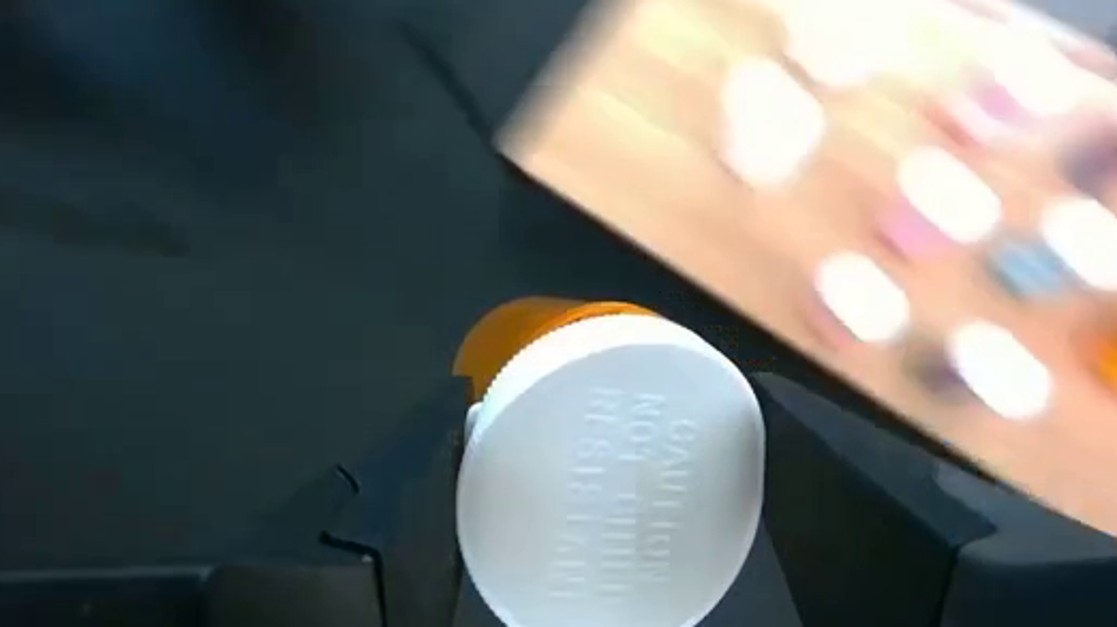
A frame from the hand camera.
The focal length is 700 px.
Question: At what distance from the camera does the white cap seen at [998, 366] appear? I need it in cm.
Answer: 32.5 centimeters

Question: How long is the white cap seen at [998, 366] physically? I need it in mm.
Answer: 53 millimeters

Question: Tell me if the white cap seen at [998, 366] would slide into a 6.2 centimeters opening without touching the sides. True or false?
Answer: true

